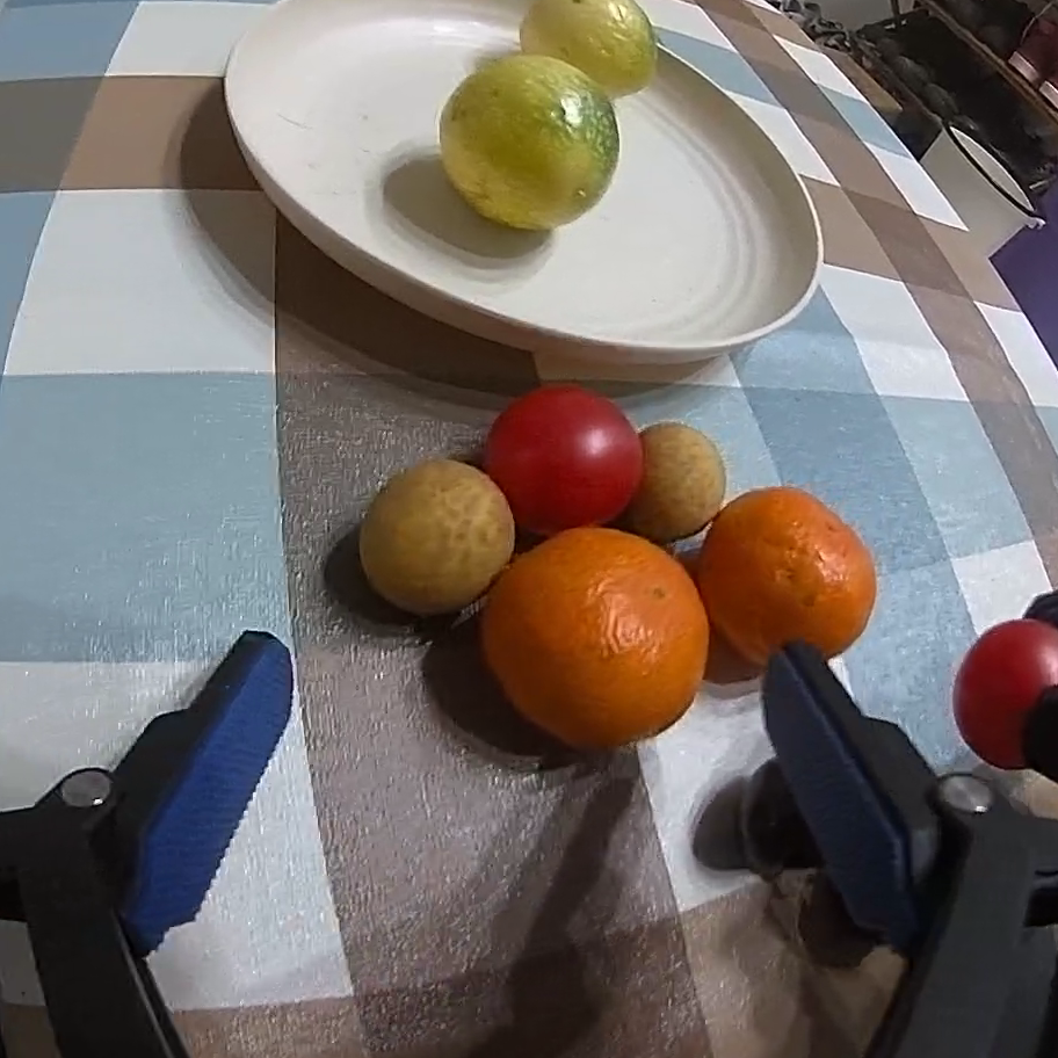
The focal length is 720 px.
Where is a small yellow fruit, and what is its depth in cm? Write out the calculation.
Location: (439, 528)
Edges: (386, 600), (484, 473)
Size in the image = sqrt((484 - 386)^2 + (600 - 473)^2) = 160 px
Real size: about 2.9 cm
Distance from the camera = focal length * real size / size in the image = 720 * 2.9 / 160 = 13.1 cm
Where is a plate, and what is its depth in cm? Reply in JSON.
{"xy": [696, 251], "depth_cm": 22.8}
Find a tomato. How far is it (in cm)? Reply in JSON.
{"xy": [1012, 665], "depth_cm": 10.2}
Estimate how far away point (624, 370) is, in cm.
19.2
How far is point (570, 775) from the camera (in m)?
0.13
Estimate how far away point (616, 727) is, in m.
0.11
